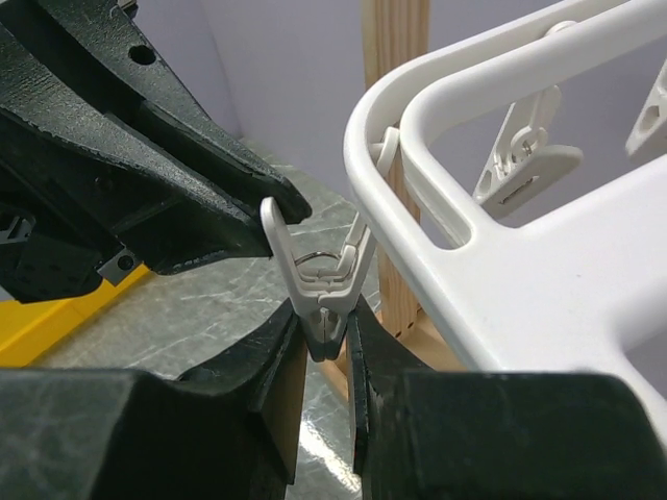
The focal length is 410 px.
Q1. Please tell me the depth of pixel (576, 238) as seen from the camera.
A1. Around 6.9 centimetres.

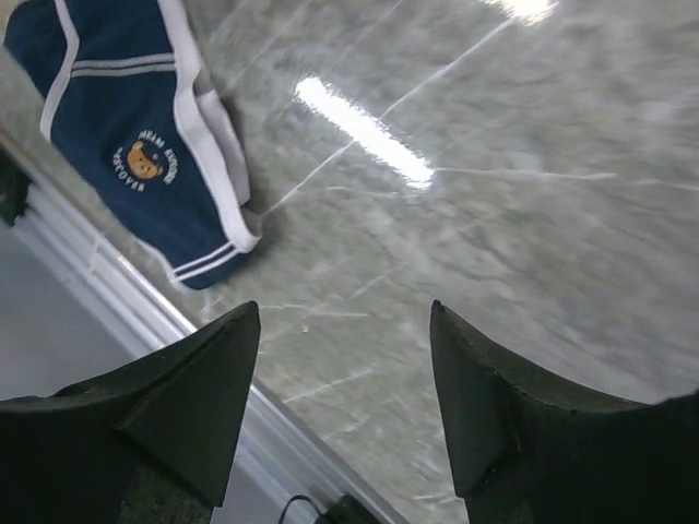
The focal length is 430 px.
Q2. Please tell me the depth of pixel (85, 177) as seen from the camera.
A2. Around 28.2 centimetres.

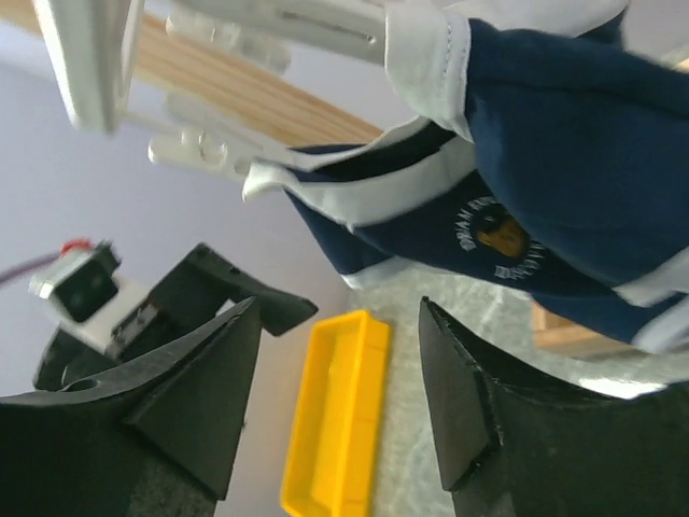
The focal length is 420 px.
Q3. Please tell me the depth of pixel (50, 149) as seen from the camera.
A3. Around 78.7 centimetres.

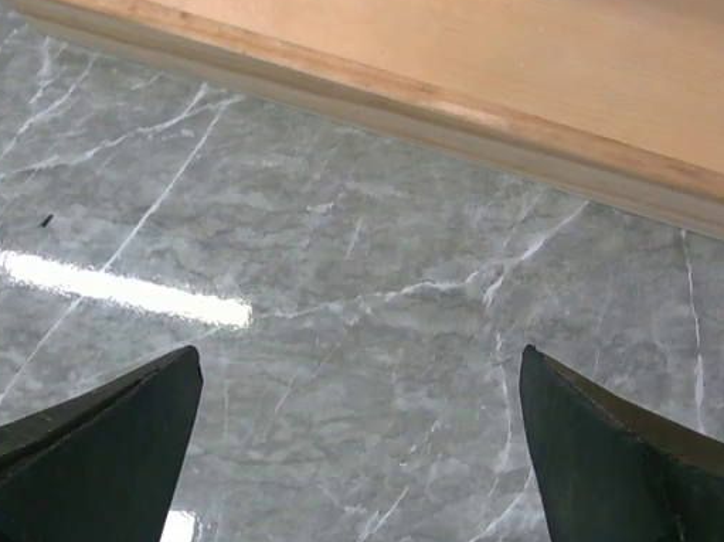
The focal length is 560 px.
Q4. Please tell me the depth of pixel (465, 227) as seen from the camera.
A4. Around 36.7 centimetres.

